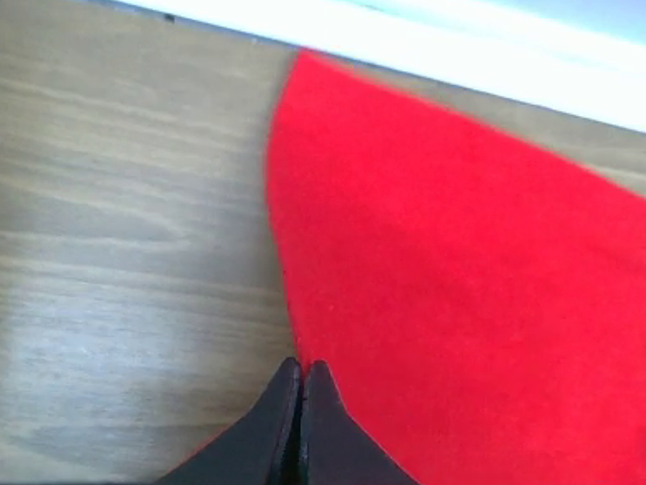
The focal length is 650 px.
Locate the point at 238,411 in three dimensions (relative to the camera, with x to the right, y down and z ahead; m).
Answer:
(-0.028, 0.056, 0.214)

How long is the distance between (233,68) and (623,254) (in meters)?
0.157

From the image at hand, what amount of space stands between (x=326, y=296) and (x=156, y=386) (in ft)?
0.208

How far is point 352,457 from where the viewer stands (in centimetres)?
8.7

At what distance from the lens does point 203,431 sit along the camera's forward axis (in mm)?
212

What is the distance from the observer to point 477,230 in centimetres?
23.3

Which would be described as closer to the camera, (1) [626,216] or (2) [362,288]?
(2) [362,288]

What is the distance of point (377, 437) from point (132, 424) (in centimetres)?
8.1

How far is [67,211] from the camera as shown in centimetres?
21.4

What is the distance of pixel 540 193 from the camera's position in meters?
0.239

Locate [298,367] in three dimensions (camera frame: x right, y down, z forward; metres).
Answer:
(-0.005, 0.027, 0.139)

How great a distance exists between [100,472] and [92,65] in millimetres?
134

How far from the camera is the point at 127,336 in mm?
212

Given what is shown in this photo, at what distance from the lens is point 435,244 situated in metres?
0.229

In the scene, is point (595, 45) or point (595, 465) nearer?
point (595, 465)

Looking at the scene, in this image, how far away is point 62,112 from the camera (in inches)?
8.57

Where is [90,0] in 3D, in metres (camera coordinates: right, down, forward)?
(-0.078, -0.081, 0.224)

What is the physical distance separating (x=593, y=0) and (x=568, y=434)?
0.500 ft

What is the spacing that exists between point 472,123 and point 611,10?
2.43 inches

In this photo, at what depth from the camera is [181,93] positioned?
0.225 metres

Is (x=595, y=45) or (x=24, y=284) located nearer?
(x=24, y=284)
